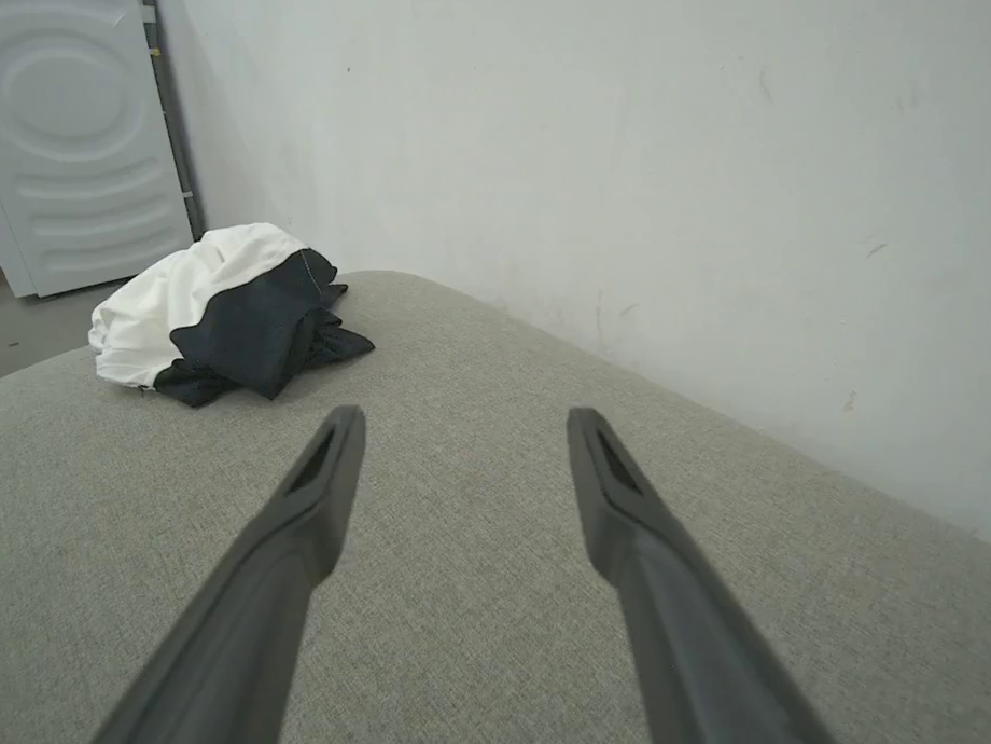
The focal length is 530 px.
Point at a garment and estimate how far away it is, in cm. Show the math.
Pixel: (219, 325)
Opposite edges: (108, 379), (335, 268)
Size in pixels = √((335 - 108)² + (379 - 268)²) = 253 px
True size ≈ 19.0 cm
Depth = focal length × true size / size in pixels = 530 × 19.0 / 253 = 39.8 cm
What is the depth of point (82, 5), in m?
1.216
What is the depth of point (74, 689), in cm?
22.5
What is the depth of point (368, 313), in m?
0.530
